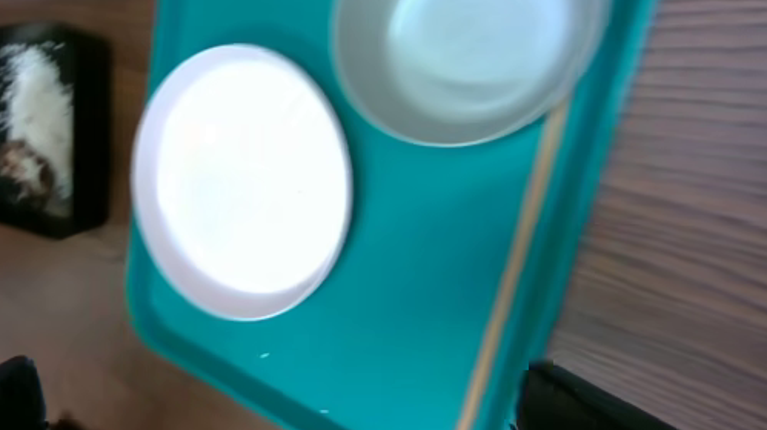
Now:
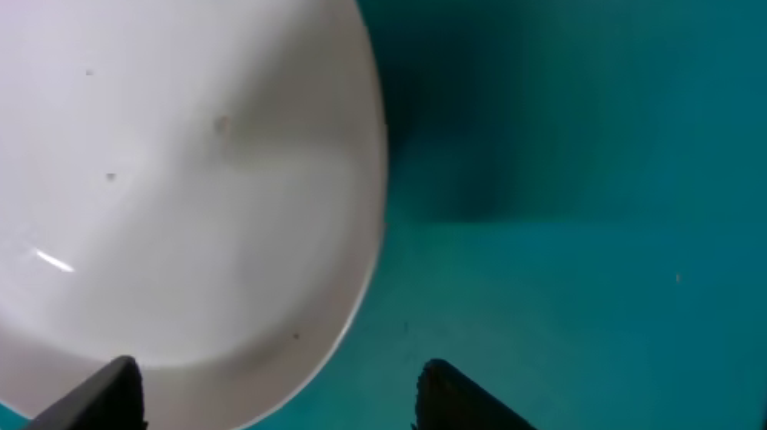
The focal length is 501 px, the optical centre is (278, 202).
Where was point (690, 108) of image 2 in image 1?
[460, 242]
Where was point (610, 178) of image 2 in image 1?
[431, 260]
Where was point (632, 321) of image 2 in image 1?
[430, 322]
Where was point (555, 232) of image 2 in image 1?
[409, 276]
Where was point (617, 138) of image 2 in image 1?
[435, 245]
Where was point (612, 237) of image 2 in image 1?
[428, 284]
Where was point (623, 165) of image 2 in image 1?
[436, 256]
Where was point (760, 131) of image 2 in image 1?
[480, 257]
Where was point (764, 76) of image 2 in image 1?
[483, 237]
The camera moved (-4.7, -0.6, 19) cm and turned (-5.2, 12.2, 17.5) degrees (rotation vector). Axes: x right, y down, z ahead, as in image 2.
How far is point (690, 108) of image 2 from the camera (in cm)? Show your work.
Same point in image 1: (460, 242)
Lens distortion: small
Corrected for the turn = (460, 242) rotated by (5.2, -12.2, -17.5) degrees = (345, 158)
Disparity in x = 345 - 690 = -345 px
Pixels from centre = 345 - 278 = 67 px
Depth = (focal length * move right - pixels from centre * move ahead) / disparity = (501 * (-4.7) - 67 * 19) / (-345) = (-2354.7 - 1273) / (-345) = -3627.7 / (-345) = 10.5 cm
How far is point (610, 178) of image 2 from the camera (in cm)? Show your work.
Same point in image 1: (431, 260)
Lens distortion: small
Corrected for the turn = (431, 260) rotated by (5.2, -12.2, -17.5) degrees = (324, 183)
Disparity in x = 324 - 610 = -286 px
Pixels from centre = 324 - 278 = 46 px
Depth = (focal length * move right - pixels from centre * move ahead) / disparity = (501 * (-4.7) - 46 * 19) / (-286) = (-2354.7 - 874) / (-286) = -3228.7 / (-286) = 11.3 cm
